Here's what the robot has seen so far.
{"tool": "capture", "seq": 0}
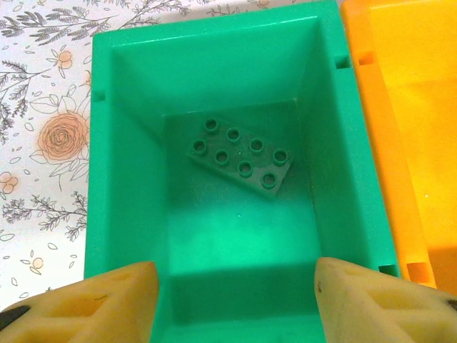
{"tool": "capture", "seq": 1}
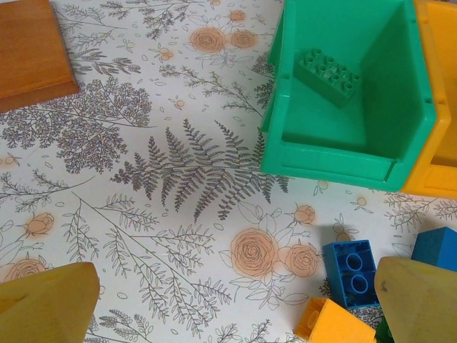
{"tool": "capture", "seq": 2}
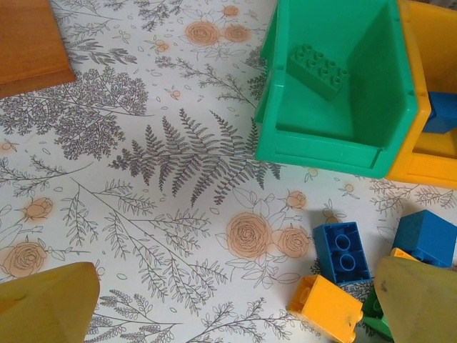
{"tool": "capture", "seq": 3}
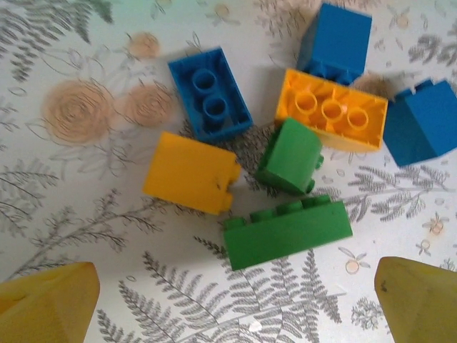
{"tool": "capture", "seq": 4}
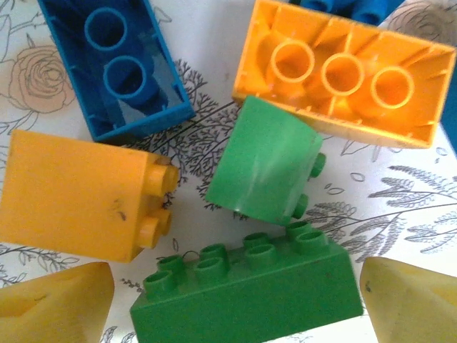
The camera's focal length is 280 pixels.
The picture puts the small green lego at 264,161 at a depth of 0.08 metres.
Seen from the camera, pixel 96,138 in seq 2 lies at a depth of 0.26 metres.
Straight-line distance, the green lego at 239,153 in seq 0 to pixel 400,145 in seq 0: 0.09 metres.
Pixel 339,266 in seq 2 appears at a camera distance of 0.22 metres.
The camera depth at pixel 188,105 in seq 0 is 0.19 metres.
